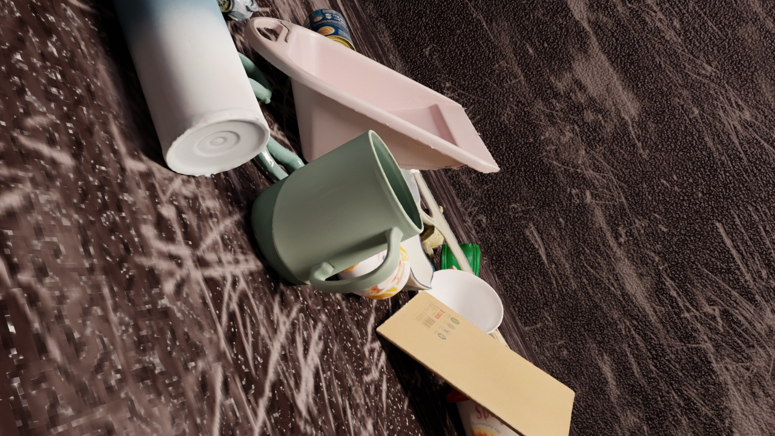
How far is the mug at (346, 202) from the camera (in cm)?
40.3
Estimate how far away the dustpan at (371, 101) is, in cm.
62.5
